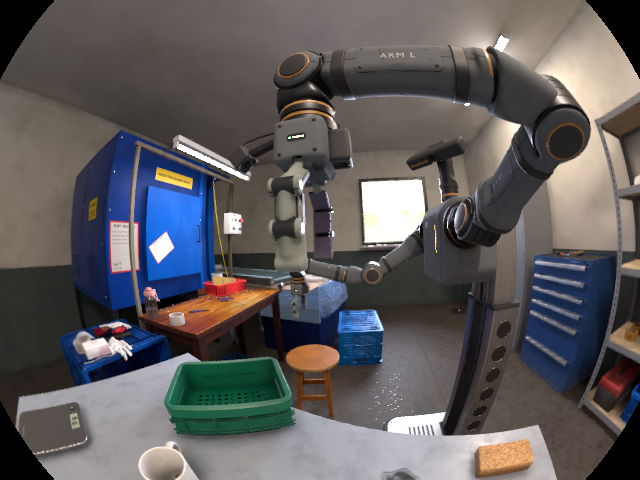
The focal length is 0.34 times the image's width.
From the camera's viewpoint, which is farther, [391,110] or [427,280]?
[427,280]

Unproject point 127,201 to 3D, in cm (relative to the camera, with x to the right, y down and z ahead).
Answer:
(-128.4, -25.7, 101.7)

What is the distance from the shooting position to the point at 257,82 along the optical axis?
1722mm

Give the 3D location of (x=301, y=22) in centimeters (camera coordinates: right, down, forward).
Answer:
(-13.9, -163.1, 102.3)

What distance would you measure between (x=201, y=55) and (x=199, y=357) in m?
2.242

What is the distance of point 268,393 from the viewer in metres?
0.448

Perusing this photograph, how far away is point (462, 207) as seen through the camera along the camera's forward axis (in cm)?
38.6

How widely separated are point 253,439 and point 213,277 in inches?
60.63

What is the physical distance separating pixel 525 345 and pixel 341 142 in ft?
7.524

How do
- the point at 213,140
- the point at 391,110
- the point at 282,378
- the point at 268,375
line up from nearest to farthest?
the point at 282,378 < the point at 268,375 < the point at 391,110 < the point at 213,140

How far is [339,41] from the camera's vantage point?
124.1 cm

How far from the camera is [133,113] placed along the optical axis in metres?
1.596

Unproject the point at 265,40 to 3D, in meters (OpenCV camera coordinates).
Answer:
(-0.442, -1.617, 1.177)

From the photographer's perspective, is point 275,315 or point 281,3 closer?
point 281,3

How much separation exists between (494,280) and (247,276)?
2.027 meters

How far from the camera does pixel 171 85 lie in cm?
142.2

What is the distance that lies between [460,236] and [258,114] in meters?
2.723

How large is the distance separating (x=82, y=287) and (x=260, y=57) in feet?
8.519

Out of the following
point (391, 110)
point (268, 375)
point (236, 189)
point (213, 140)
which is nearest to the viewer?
point (268, 375)

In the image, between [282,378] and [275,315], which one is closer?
[282,378]

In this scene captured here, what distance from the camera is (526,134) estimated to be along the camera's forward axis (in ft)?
0.548

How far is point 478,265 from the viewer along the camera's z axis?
0.455 meters

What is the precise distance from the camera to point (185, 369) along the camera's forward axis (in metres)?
0.412
